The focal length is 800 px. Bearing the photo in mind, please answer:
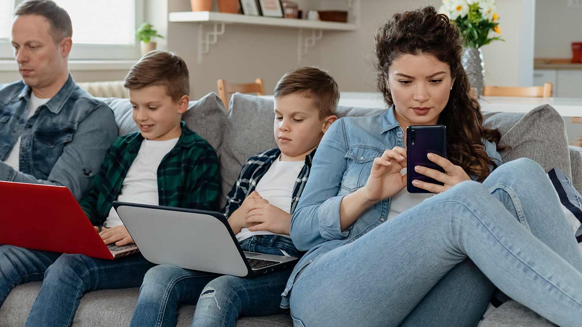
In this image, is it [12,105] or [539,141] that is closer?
[539,141]

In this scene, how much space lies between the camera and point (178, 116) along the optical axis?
6.87 ft

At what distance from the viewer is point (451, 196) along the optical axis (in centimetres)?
130

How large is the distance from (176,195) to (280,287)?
1.51ft

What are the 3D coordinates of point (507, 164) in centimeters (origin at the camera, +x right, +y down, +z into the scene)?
(38, 0, 144)

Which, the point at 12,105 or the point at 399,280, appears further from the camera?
the point at 12,105

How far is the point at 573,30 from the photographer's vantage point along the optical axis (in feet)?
19.7

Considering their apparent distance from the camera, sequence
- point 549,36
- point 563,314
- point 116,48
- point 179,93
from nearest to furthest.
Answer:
1. point 563,314
2. point 179,93
3. point 116,48
4. point 549,36

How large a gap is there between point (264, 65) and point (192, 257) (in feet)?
12.2

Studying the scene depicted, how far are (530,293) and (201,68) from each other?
11.9ft

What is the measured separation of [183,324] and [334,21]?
4116 millimetres

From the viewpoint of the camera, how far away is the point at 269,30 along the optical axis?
17.3ft

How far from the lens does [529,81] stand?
5.09m

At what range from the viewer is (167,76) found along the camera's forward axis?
202 cm

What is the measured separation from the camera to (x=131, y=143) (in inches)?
83.0

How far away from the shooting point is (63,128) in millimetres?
2184

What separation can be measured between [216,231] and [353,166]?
360 millimetres

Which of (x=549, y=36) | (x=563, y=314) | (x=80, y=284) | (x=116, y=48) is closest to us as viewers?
(x=563, y=314)

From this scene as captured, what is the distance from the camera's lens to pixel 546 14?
19.9 feet

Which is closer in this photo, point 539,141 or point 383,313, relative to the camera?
point 383,313

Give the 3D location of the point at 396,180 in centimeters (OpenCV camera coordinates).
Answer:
(20, 3, 155)

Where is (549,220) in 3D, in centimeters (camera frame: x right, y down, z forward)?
(44, 10, 137)

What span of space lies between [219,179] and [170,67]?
1.03 feet
